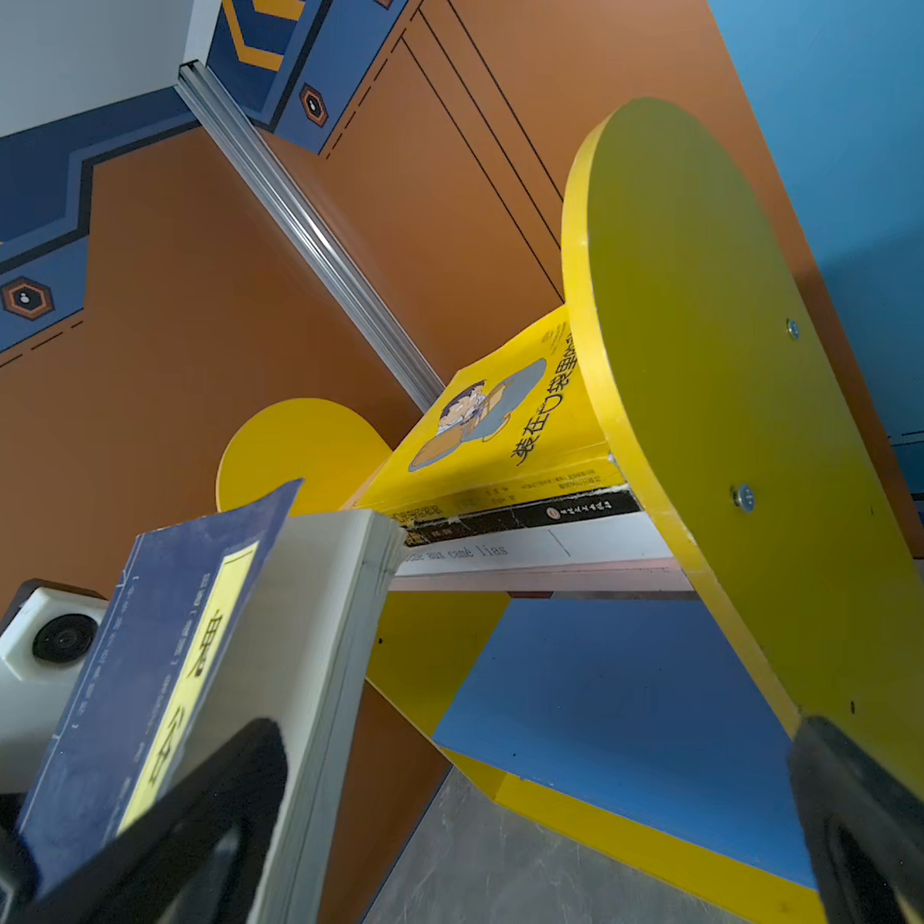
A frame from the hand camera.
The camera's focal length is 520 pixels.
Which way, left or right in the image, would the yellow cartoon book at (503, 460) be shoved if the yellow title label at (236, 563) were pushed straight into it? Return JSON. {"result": "right"}
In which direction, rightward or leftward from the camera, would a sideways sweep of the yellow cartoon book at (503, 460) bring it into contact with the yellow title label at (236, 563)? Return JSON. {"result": "leftward"}
